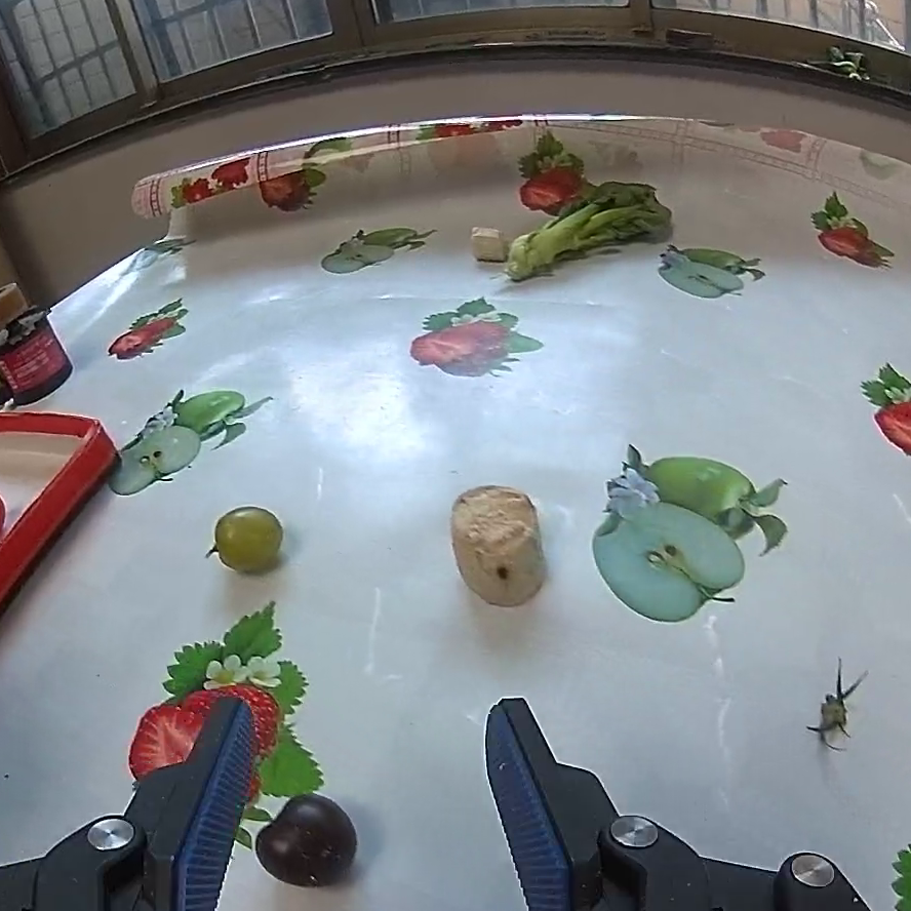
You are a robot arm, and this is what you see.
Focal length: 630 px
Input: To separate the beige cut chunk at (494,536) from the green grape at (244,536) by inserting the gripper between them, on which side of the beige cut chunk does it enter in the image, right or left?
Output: Left
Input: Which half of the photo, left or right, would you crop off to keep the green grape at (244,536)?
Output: Right
